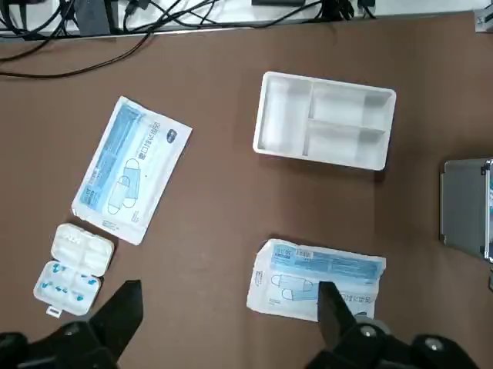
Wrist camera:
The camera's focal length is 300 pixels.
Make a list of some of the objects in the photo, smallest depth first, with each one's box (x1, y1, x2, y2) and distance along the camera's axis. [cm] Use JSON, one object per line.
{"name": "gray metal case", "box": [440, 158, 493, 262], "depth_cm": 48.7}
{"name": "white compartment tray", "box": [253, 71, 396, 171], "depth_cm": 54.5}
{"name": "white blue mask packet", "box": [72, 97, 192, 244], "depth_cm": 55.5}
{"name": "white plastic pill box", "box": [33, 224, 114, 317], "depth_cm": 56.7}

